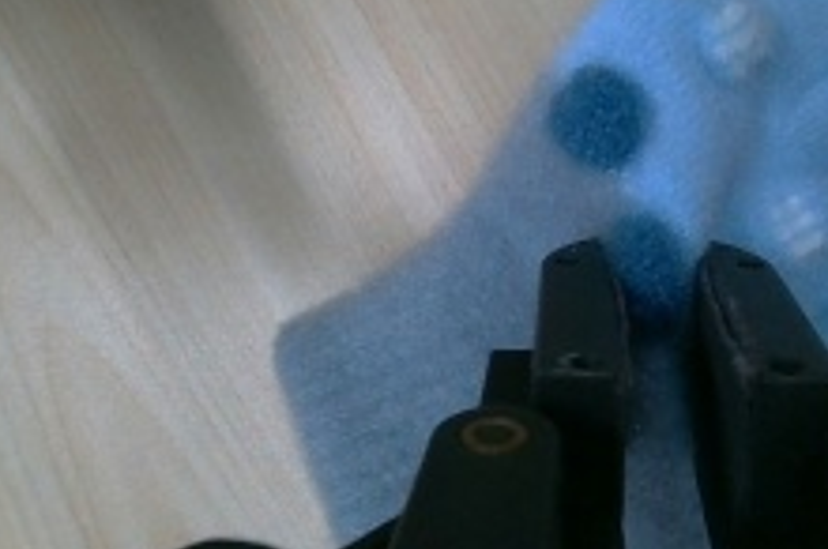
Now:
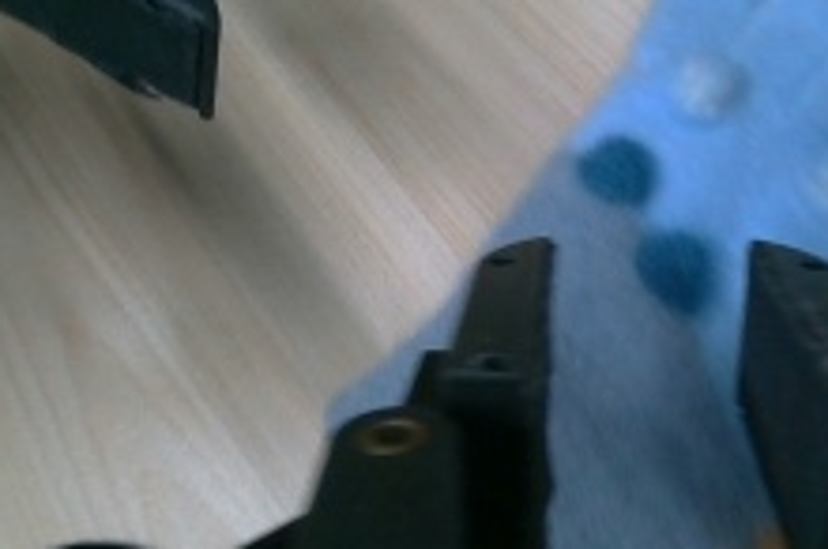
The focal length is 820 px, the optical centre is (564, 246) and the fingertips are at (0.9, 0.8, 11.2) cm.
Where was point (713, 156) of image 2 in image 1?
[715, 128]
